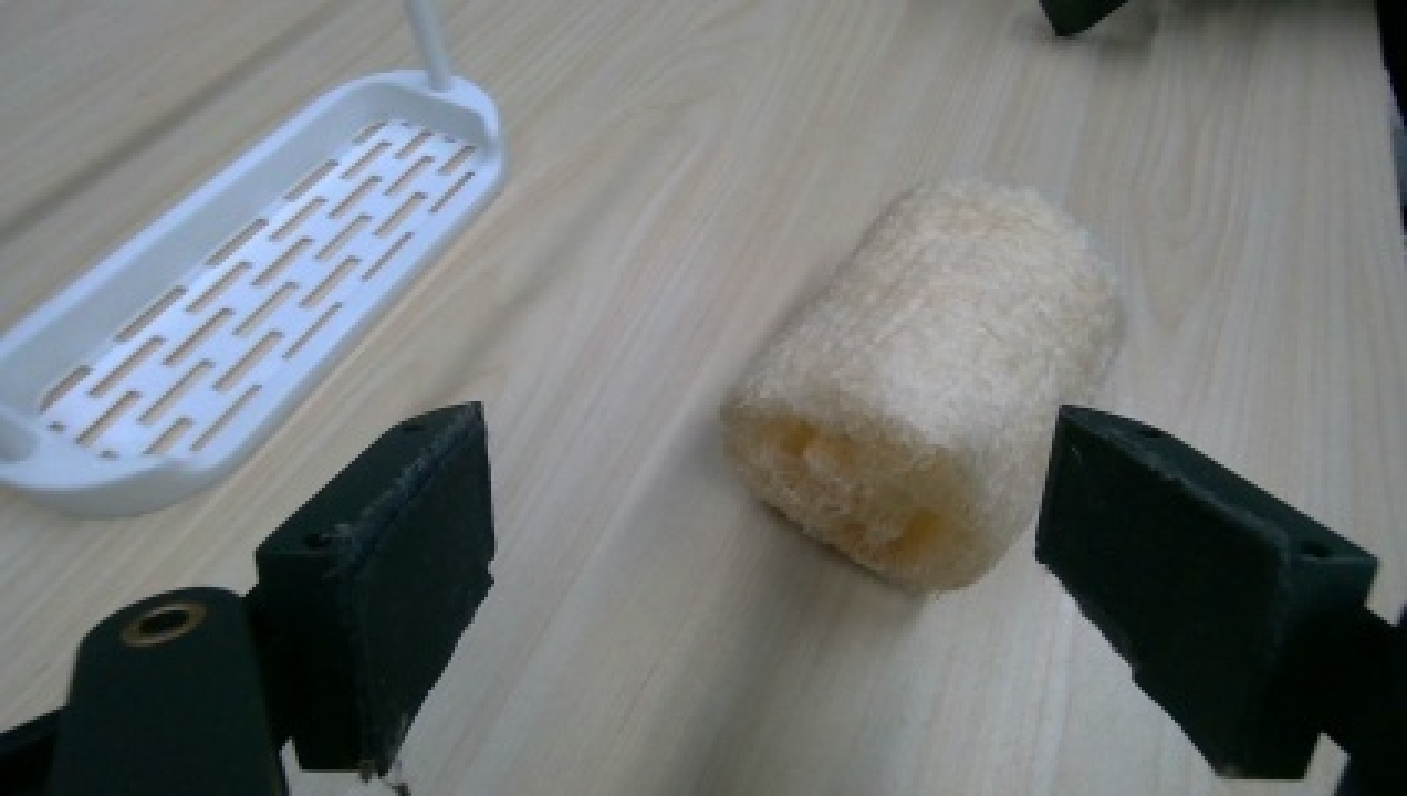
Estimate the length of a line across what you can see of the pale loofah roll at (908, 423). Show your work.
Actual span ≈ 8.5 cm
Endpoints: (814, 533), (1078, 226)
Span in pixels = √((1078 − 814)² + (533 − 226)²) = 405 px
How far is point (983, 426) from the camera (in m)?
0.12
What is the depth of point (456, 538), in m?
0.08
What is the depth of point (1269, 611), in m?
0.06
